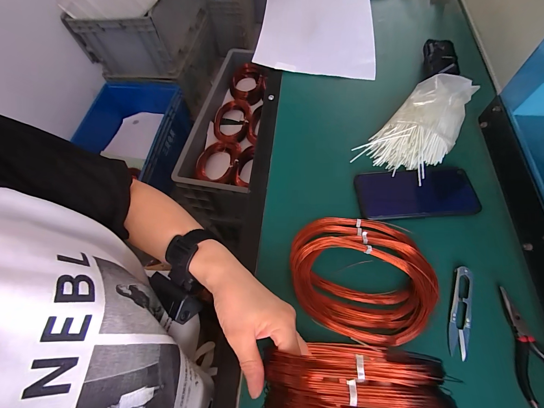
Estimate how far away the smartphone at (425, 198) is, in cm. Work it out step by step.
Opposite edges: (356, 198), (474, 190)
True size across the view ~ 17.2 cm
Size in pixels = sqrt((474 - 356)**2 + (198 - 190)**2) = 118 px
Focal length ~ 260 px
Depth = focal length * true size / size in pixels = 260 * 17.2 / 118 = 37.9 cm
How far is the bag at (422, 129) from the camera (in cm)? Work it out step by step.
Opposite edges: (377, 166), (467, 78)
True size across the view ~ 20.3 cm
Size in pixels = sqrt((467 - 377)**2 + (166 - 78)**2) = 126 px
Depth = focal length * true size / size in pixels = 260 * 20.3 / 126 = 41.9 cm
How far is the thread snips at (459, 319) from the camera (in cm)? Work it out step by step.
Opposite edges: (463, 266), (452, 356)
True size across the view ~ 10.7 cm
Size in pixels = sqrt((463 - 452)**2 + (356 - 266)**2) = 91 px
Depth = focal length * true size / size in pixels = 260 * 10.7 / 91 = 30.6 cm
